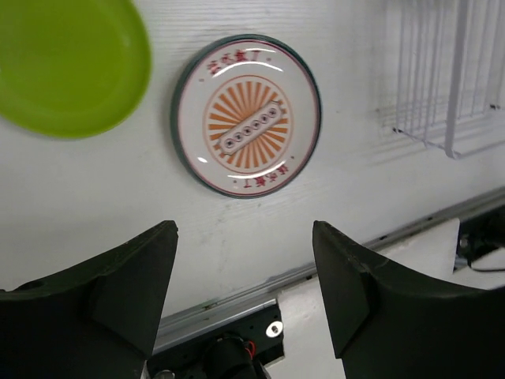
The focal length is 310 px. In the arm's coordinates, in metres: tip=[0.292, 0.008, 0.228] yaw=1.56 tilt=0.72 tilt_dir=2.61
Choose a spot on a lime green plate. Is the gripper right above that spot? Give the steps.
Lime green plate: pixel (76, 55)
Going straight down, the gripper lands at: (171, 159)
Offset right in the image: about -0.078 m
Offset up in the image: about 0.103 m
Image right, in the arm's axes = (cos(yaw), sin(yaw)) = (cos(1.56), sin(1.56)) = (0.011, 1.000)
Image up, in the arm's axes = (-sin(yaw), cos(yaw)) = (-1.000, 0.011)
Move = offset right * image right + offset up * image up = -0.078 * (0.011, 1.000) + 0.103 * (-1.000, 0.011) = (-0.104, -0.077) m
Goal = tip + move = (0.292, 0.008) + (-0.104, -0.077) = (0.188, -0.069) m
Distance to move = sqrt((-0.104)^2 + (-0.077)^2) = 0.129 m
Lined up (within 0.02 m)? 0.129 >= 0.02, so no
